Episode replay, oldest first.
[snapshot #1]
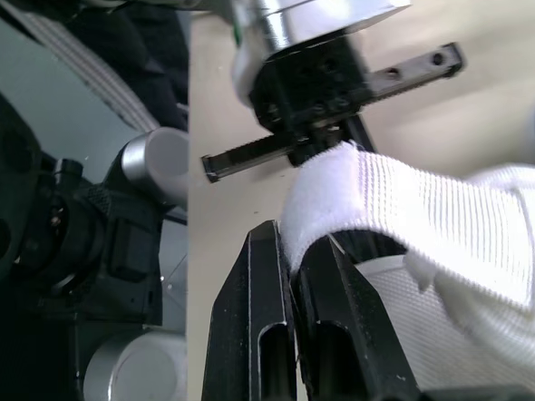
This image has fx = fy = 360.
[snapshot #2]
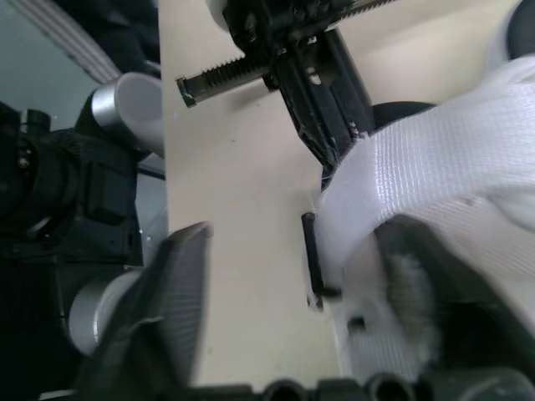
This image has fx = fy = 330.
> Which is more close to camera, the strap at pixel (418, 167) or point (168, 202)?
The strap at pixel (418, 167)
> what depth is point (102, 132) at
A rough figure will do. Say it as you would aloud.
Three hundred forty-eight millimetres
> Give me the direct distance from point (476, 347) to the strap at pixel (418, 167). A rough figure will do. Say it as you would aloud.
Forty-one millimetres
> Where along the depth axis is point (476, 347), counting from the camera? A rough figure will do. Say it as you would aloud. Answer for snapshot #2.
Sixty-eight millimetres
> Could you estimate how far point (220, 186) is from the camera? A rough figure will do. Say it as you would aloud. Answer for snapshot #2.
One hundred eighty-seven millimetres
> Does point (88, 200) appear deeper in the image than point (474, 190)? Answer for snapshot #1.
Yes
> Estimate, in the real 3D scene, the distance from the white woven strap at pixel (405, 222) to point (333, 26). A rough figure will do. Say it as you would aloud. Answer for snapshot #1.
Sixty-eight millimetres
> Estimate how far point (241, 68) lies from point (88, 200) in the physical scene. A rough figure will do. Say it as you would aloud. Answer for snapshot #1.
Two hundred thirty-one millimetres
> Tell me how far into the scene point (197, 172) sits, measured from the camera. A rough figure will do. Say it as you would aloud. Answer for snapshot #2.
One hundred ninety-three millimetres
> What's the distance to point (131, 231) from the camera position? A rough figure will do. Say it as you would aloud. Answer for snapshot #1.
Three hundred thirty-four millimetres
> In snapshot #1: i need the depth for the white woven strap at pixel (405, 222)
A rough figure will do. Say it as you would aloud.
Seventy millimetres
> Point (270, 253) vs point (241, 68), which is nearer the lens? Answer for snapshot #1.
Point (270, 253)
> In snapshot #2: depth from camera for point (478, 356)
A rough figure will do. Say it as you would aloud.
Sixty-eight millimetres
